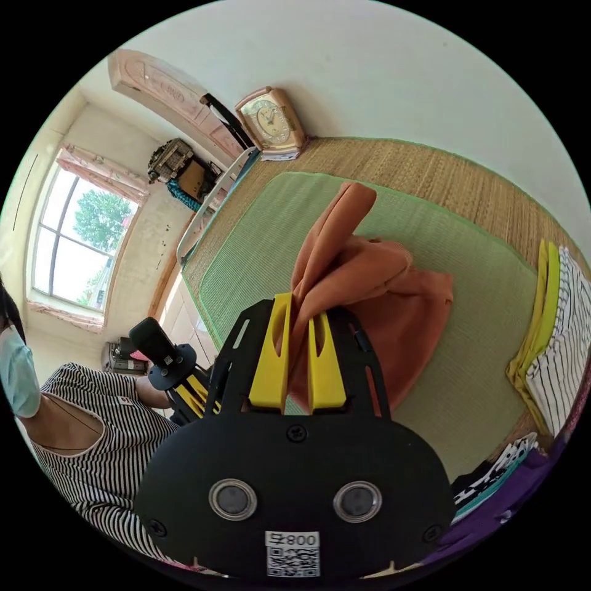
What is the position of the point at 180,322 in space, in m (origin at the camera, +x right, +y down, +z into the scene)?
(-1.585, 0.315, 2.009)

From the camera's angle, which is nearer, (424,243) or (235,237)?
(424,243)

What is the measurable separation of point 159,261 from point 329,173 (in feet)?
10.452

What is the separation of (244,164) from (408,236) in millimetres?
1052

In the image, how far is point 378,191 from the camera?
16.22 inches

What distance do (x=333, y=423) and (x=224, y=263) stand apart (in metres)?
0.772

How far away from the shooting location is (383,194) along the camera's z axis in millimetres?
402

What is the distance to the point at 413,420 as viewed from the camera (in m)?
0.250

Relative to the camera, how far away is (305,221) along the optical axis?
1.740 feet

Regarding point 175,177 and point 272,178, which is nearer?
point 272,178

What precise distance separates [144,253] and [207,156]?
6.237 ft

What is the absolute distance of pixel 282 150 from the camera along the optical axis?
2.271 feet

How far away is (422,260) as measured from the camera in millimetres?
328

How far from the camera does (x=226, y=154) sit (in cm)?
141.0

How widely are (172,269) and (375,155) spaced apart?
3.372 metres

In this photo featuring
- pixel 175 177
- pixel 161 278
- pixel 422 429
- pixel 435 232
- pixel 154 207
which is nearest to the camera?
pixel 422 429

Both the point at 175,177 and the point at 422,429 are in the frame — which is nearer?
the point at 422,429

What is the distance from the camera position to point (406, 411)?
26.4 centimetres

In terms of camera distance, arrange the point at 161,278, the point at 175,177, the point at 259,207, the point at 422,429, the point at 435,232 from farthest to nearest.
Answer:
the point at 161,278 → the point at 175,177 → the point at 259,207 → the point at 435,232 → the point at 422,429

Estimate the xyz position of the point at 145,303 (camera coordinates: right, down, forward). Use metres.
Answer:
(-2.905, 0.070, 2.543)

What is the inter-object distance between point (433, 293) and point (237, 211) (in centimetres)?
87.4

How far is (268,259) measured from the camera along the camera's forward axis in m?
0.575

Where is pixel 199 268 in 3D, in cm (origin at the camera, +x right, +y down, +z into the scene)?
(-52.9, -17.0, 83.6)
